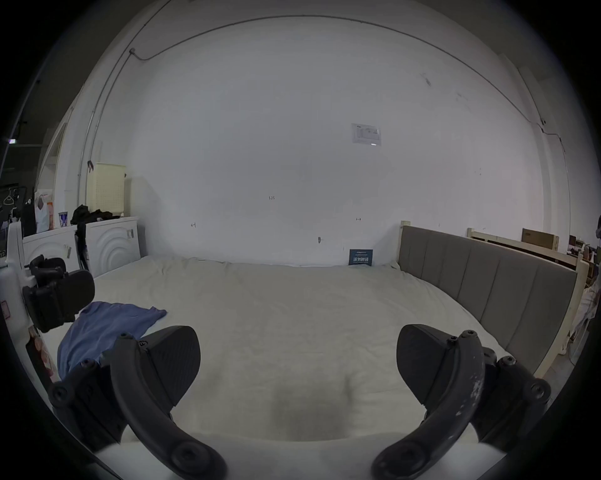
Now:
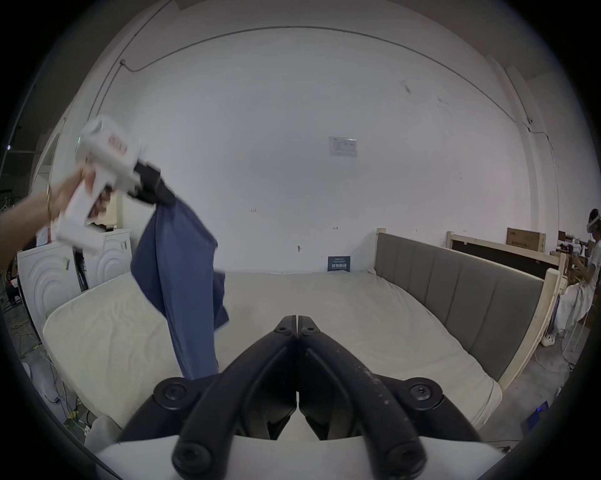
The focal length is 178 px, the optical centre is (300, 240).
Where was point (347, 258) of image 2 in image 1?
[370, 251]
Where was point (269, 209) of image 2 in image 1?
[289, 197]
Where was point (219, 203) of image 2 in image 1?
[234, 189]
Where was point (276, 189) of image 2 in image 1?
[297, 176]
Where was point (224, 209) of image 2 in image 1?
[240, 196]
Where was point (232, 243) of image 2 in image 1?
[248, 232]
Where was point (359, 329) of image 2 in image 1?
[396, 327]
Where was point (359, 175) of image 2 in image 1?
[383, 164]
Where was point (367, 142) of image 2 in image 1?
[390, 132]
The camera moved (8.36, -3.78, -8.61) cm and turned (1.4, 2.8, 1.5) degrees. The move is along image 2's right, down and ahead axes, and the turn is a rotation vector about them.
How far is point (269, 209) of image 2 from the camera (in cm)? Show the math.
Match in image 1: (289, 197)
Lens distortion: small
Without the rotation = (289, 197) rotated by (-1.4, -2.8, -1.5) degrees = (279, 202)
Disparity in x = 279 - 269 = 10 px
Pixels from centre = 279 - 300 = -21 px
Depth = (focal length × move right - pixels from centre × move ahead) / disparity = (178 × 8.36 - (-21) × (-8.61)) / 10 = (1488.08 - 180.81) / 10 = 1307.27 / 10 = 130.7 cm
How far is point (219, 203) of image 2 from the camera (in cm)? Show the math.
Match in image 1: (234, 189)
Lens distortion: too large to triangulate
Depth by eye ≈ 126.7 cm
